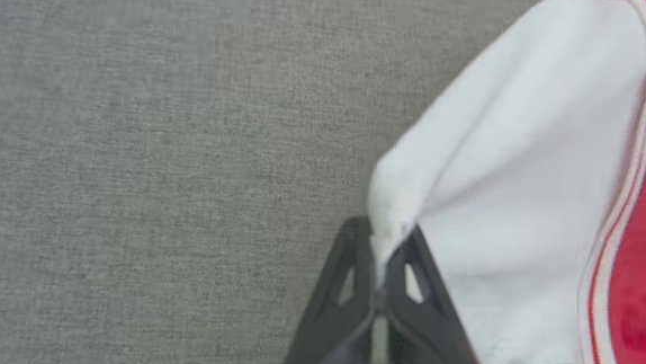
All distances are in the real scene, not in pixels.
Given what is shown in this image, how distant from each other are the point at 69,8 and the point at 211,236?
0.104 metres

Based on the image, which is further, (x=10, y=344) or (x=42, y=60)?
(x=42, y=60)

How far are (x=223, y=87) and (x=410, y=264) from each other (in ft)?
0.446

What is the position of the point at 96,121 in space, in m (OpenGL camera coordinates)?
(-0.078, 0.021, -0.195)

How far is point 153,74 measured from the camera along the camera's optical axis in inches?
8.06

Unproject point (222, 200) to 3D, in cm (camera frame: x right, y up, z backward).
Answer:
(-3.4, -0.6, -19.1)

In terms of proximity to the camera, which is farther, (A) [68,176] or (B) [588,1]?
(A) [68,176]

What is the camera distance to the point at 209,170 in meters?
0.194

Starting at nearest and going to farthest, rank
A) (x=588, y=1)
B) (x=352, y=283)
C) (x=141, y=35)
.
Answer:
(x=352, y=283) → (x=588, y=1) → (x=141, y=35)

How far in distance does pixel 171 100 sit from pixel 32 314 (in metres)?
0.084

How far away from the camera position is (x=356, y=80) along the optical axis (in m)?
0.217

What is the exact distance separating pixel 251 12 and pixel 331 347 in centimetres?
17.6

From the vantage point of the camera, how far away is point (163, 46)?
21.0 centimetres

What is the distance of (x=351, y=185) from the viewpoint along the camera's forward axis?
0.199 meters

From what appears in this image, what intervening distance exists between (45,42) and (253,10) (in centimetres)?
7.7

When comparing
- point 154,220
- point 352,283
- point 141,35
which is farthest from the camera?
point 141,35

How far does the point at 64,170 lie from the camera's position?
187mm

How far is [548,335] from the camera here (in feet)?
0.553

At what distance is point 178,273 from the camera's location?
0.180 m

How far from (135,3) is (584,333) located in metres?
0.201

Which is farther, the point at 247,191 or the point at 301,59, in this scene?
the point at 301,59

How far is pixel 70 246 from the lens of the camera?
0.178 m

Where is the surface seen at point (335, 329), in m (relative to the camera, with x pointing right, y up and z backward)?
(0.002, -0.021, -0.076)
